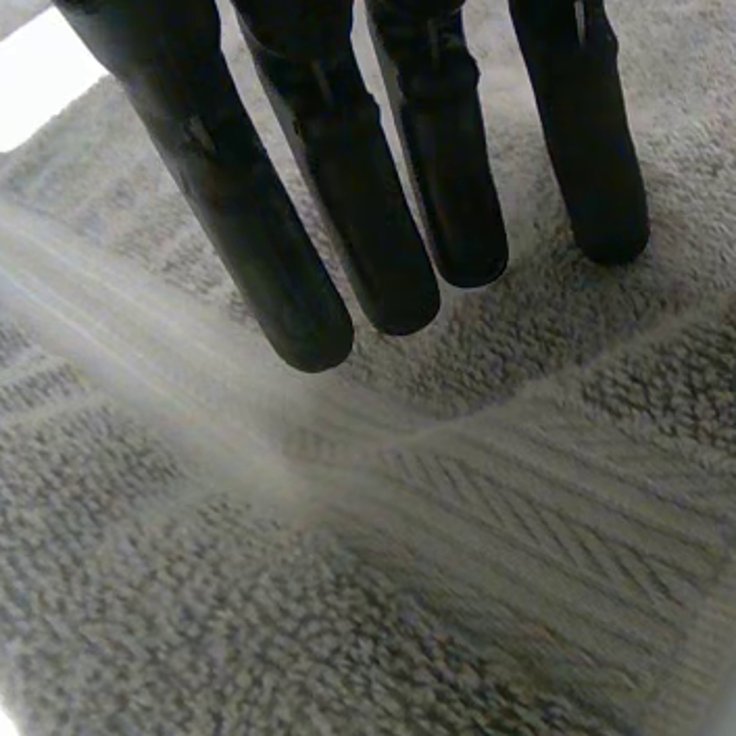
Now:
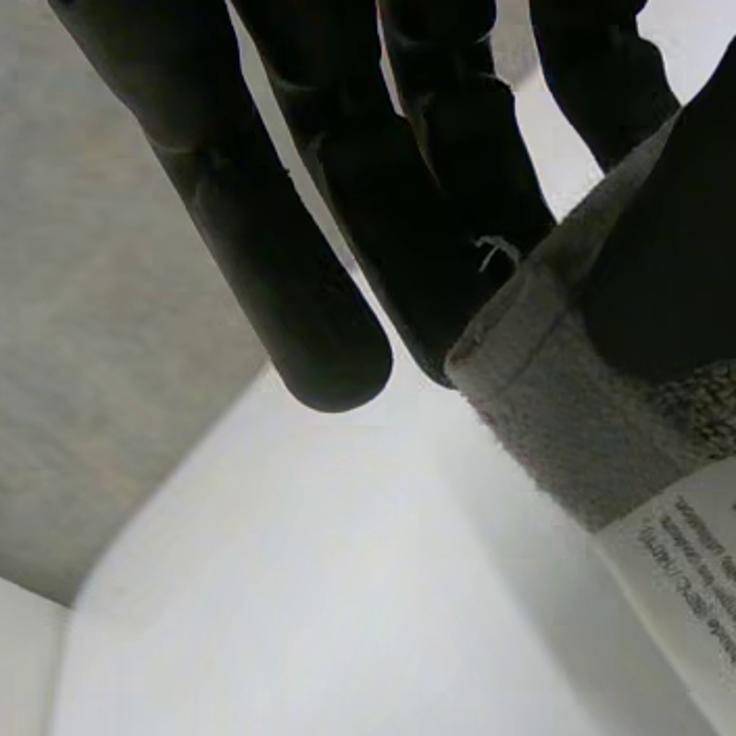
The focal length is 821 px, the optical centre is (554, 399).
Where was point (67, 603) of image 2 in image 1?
out of view
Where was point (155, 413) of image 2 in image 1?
out of view
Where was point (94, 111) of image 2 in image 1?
out of view
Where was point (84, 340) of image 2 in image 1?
out of view
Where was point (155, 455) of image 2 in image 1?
out of view
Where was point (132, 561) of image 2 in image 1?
out of view
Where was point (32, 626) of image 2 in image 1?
out of view
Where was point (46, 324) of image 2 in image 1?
out of view
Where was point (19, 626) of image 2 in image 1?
out of view
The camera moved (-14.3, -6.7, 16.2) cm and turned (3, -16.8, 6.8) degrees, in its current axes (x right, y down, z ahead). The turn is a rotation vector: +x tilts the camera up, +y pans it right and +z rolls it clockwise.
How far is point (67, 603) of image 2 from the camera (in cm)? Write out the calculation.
Same point in image 1: out of view, so can't triangulate
Depth by eye ≈ 55.2 cm
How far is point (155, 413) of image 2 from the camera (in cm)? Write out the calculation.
Same point in image 1: out of view, so can't triangulate
Depth by eye ≈ 53.8 cm
